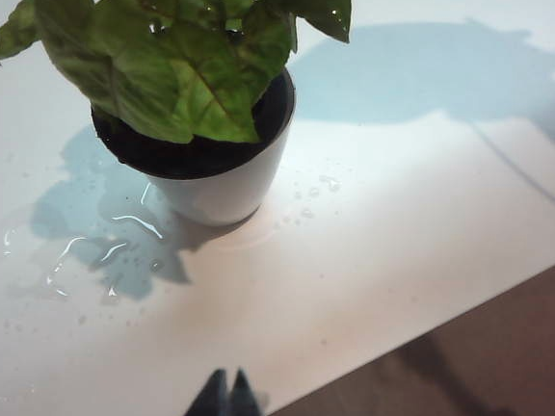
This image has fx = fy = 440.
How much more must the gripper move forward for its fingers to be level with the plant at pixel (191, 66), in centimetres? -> Around 13.8 centimetres to go.
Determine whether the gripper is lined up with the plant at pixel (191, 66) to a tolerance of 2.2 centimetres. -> no
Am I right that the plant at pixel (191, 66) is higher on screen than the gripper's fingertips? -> Yes.
